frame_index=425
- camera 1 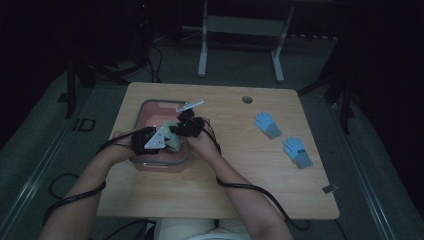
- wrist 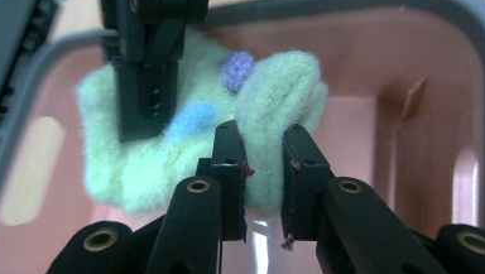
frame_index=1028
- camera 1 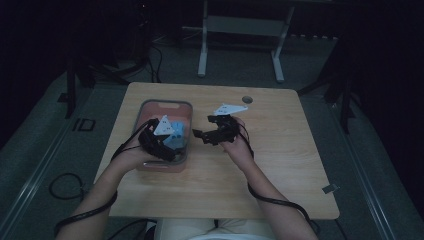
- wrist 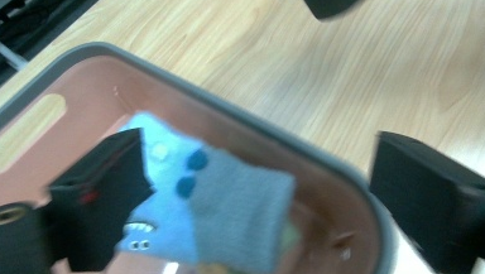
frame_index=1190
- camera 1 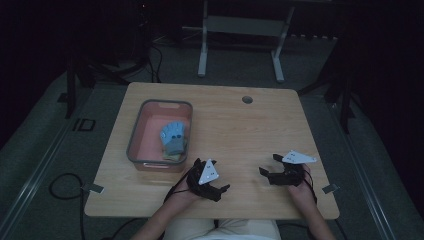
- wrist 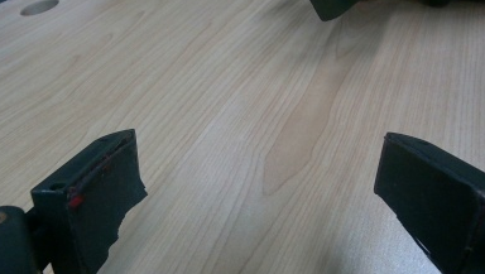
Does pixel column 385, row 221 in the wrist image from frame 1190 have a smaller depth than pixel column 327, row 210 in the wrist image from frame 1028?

Yep

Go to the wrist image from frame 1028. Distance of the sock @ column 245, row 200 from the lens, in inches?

6.1 inches

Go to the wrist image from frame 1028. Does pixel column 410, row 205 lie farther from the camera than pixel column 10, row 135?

Nope

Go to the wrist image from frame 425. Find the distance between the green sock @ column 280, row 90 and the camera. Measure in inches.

3.8 inches

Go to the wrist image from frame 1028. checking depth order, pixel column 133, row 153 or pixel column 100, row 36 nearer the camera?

Pixel column 133, row 153

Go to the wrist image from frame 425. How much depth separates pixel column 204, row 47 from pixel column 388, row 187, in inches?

1.3 inches

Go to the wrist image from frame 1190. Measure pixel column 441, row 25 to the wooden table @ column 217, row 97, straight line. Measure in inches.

7.5 inches

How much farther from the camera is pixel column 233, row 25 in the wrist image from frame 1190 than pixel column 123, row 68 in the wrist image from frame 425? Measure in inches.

6.4 inches

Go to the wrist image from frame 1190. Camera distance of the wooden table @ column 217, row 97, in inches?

7.6 inches

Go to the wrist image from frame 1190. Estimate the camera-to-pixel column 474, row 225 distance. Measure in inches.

2.5 inches

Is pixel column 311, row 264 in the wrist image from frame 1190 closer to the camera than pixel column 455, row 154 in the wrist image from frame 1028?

Yep

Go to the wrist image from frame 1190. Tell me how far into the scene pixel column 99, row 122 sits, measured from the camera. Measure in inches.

7.4 inches

